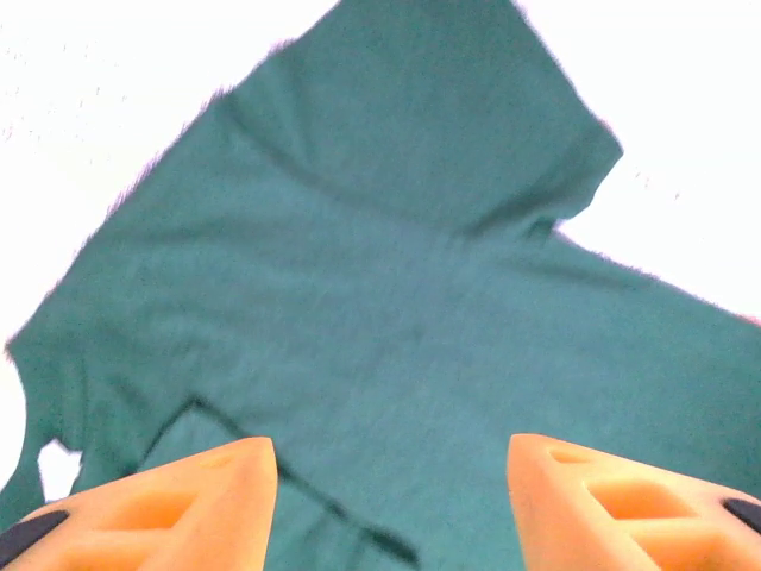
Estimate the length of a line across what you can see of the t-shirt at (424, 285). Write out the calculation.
Physical size ≈ 39.1 cm
Edge pixels: (57, 285), (667, 285)
Size in pixels = 667 - 57 = 610 px
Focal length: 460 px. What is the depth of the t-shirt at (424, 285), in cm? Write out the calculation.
Depth = focal length · physical size / size in pixels = 460 · 39.1 / 610 = 29.5 cm
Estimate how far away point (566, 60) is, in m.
0.298
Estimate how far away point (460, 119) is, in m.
0.290
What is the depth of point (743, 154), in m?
0.327
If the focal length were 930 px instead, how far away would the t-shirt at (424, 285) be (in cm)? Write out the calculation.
Depth = focal length · physical size / size in pixels = 930 · 39.1 / 610 = 59.6 cm
